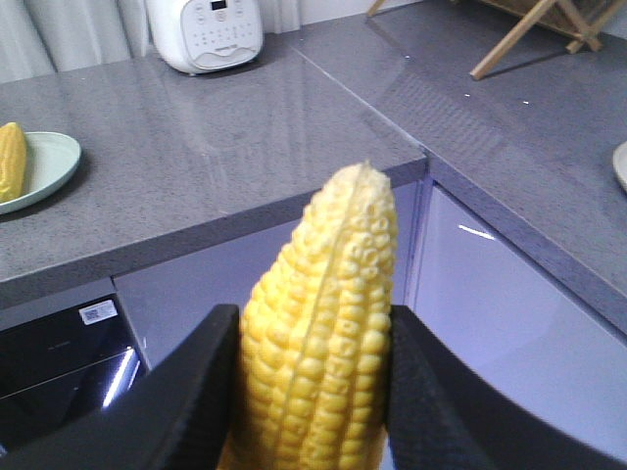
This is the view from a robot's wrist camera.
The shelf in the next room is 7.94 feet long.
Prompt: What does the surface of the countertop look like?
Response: It is dark grey with fine speckles, like granite.

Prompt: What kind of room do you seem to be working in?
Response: It looks like a kitchen with countertops above plain cabinets.

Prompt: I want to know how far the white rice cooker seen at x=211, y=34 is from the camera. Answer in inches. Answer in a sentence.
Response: From the viewpoint of this photo, the white rice cooker seen at x=211, y=34 is 36.1 in away.

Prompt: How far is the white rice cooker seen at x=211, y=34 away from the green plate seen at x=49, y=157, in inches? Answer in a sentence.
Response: The white rice cooker seen at x=211, y=34 and the green plate seen at x=49, y=157 are 14.9 in apart.

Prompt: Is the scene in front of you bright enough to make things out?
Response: Yes, the scene is lit well enough to see things clearly.

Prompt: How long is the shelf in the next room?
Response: 7.94 feet

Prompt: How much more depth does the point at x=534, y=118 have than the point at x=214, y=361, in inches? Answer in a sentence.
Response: The point at x=534, y=118 sits deeper in the scene than the point at x=214, y=361, by 26.2 in.

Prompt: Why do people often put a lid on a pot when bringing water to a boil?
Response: A lid traps heat, so the water boils sooner.

